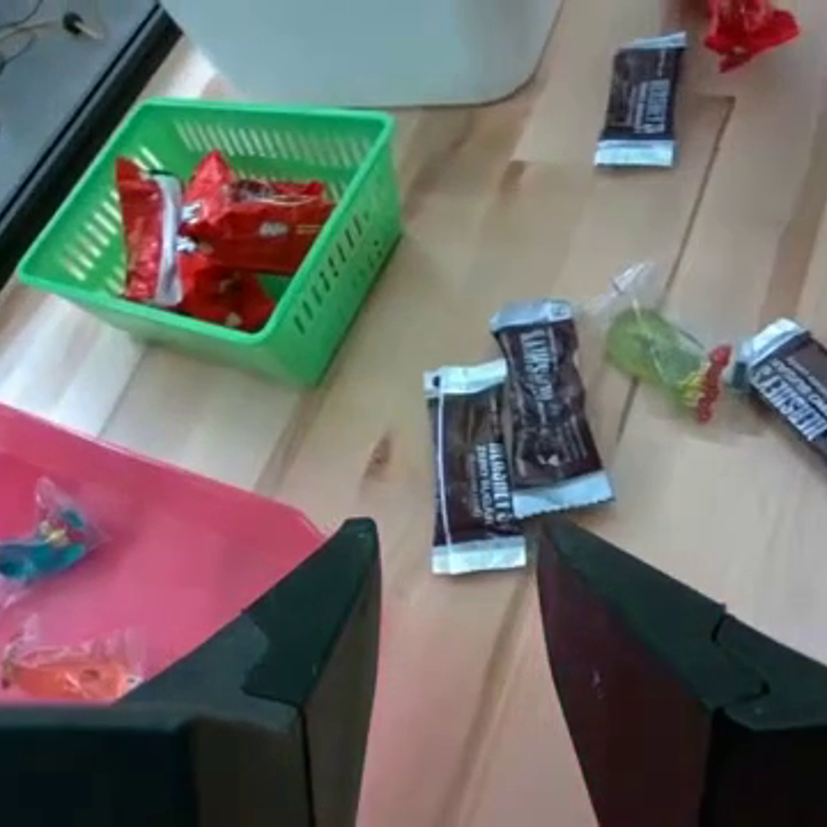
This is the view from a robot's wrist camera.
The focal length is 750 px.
Sliding the green basket at (281,141) straight sideways out of the frame, which way is the shorter trip, left or right? -> left
If a spotlight crossed the photo starting at the right edge, would it light the green basket at (281,141) before or after lighting the centre? -> after
In the camera's view, shifting the gripper which way, right or left, would narrow the sideways gap to the red wrapper at (251,219)? -> left
